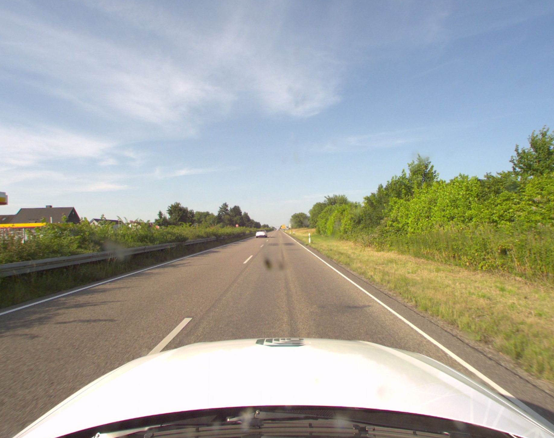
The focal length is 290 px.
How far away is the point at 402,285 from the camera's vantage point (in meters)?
7.87

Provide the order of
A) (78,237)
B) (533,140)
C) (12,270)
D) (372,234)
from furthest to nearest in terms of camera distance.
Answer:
(372,234), (533,140), (78,237), (12,270)

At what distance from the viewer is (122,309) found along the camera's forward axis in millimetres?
5655

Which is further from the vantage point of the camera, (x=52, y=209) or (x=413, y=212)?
(x=52, y=209)

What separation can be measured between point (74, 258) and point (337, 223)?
29.4 metres

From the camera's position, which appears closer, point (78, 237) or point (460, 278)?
point (460, 278)

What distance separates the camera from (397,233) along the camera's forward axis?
67.1 ft

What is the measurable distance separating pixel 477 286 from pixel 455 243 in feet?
13.6

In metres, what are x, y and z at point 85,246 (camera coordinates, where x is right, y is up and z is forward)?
(-6.77, -0.99, 10.28)

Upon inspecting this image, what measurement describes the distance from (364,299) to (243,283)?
3459 millimetres

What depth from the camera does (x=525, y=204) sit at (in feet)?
43.2

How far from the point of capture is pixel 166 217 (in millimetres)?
71397

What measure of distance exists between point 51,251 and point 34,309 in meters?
3.49

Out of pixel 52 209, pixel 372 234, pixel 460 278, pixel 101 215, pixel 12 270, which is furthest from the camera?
pixel 52 209

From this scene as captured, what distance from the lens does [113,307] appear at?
19.1ft

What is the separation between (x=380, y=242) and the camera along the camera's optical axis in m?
19.9

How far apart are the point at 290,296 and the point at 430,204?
1527 centimetres

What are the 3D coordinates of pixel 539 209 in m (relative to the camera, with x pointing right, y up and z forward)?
(11.23, 0.37, 12.56)

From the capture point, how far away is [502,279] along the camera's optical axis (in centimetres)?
871

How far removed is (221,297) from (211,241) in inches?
858

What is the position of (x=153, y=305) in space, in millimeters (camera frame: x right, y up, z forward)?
(-2504, -1729, 5892)

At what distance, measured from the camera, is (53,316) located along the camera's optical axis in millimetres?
5256
